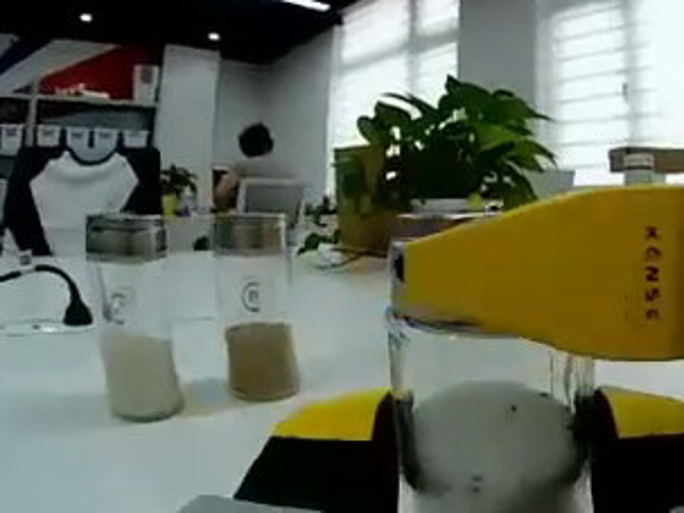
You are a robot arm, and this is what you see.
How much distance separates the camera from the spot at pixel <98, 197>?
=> Roughly 1081 millimetres.
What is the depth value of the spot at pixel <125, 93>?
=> It's roughly 4518 millimetres from the lens.
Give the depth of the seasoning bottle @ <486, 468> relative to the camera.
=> Estimated at 85 millimetres.
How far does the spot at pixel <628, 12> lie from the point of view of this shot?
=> About 1853 millimetres.
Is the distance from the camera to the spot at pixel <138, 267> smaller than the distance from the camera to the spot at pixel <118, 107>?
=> Yes
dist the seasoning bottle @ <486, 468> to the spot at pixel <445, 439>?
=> Roughly 10 millimetres in a straight line.
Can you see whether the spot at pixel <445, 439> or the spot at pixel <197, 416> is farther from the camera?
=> The spot at pixel <197, 416>, by depth.
